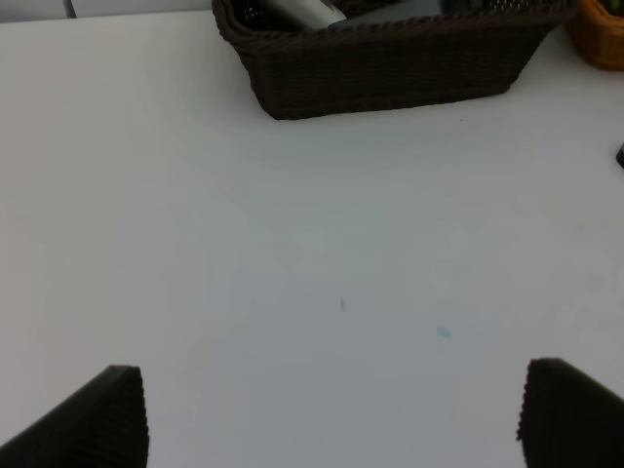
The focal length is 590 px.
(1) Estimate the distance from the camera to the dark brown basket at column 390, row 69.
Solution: 19.9 inches
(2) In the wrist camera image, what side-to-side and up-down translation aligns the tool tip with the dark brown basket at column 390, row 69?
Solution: Right by 2.4 inches, up by 0.4 inches
